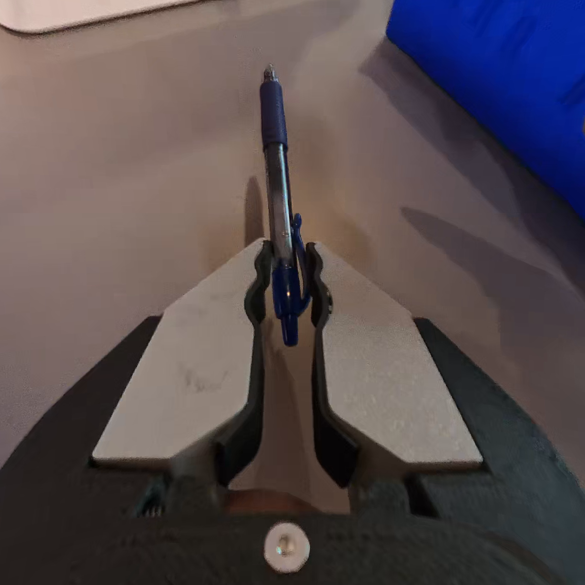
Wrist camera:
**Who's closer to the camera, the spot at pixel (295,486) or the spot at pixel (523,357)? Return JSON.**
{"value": "spot at pixel (295,486)"}

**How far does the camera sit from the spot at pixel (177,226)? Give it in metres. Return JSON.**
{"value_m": 0.229}

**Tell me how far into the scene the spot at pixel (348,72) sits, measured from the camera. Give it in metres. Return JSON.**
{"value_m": 0.276}

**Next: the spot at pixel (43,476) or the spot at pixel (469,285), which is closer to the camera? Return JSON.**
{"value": "spot at pixel (43,476)"}

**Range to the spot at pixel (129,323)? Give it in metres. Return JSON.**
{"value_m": 0.211}

